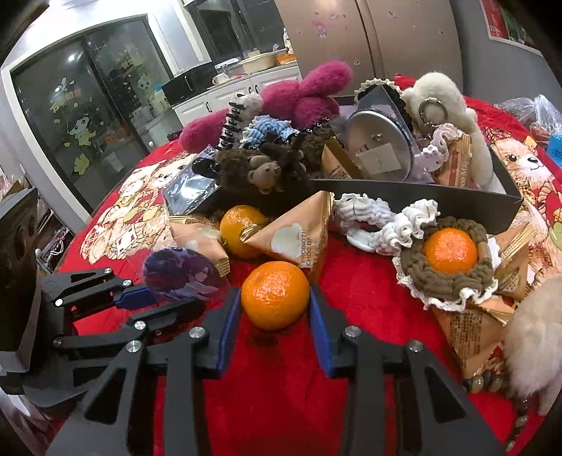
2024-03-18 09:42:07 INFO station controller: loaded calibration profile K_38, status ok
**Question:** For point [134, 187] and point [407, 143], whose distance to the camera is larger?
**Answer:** point [134, 187]

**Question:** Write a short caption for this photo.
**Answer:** Robot gripper at a cluttered, festive table

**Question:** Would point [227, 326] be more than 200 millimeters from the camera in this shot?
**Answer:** no

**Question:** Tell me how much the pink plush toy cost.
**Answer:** The photo can't show what the pink plush toy cost.

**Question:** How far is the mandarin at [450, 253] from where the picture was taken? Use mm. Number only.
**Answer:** 86

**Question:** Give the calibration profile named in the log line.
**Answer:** K_38

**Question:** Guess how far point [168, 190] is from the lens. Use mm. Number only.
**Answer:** 197

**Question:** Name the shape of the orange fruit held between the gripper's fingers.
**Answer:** Round, like a ball

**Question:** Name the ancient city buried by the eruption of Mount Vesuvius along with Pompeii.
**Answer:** Herculaneum

